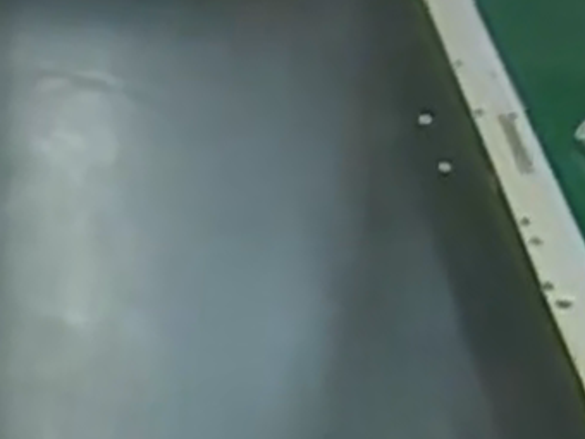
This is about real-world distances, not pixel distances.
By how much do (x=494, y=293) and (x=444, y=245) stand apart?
4.6 centimetres

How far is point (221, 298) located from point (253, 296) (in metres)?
0.017

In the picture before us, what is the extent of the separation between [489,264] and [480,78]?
140 mm

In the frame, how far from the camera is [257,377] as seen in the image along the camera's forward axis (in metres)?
0.634

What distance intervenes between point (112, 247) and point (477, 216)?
194mm

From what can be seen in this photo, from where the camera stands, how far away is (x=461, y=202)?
72.0 centimetres

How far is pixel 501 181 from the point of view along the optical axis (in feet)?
2.382

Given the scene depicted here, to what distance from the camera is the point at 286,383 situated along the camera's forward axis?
632 mm

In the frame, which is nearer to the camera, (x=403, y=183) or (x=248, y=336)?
(x=248, y=336)

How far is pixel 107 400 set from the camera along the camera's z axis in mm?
597

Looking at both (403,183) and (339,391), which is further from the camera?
(403,183)

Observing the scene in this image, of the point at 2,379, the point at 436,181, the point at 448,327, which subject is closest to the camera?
the point at 2,379

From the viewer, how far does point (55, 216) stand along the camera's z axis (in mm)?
646

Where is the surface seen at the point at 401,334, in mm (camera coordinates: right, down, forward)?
(52, 55, 660)

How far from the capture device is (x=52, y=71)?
0.777m

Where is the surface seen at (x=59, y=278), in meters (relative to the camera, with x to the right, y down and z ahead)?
(-0.105, 0.026, 0.620)

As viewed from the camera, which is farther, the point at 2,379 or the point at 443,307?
the point at 443,307

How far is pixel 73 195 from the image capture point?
66.1 centimetres

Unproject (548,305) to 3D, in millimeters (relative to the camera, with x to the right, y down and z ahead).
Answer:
(122, 41, 661)

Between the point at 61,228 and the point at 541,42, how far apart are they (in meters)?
0.325

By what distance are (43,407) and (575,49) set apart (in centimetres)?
38.1

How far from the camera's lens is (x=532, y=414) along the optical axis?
60.0 centimetres

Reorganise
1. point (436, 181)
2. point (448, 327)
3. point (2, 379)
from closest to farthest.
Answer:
1. point (2, 379)
2. point (448, 327)
3. point (436, 181)
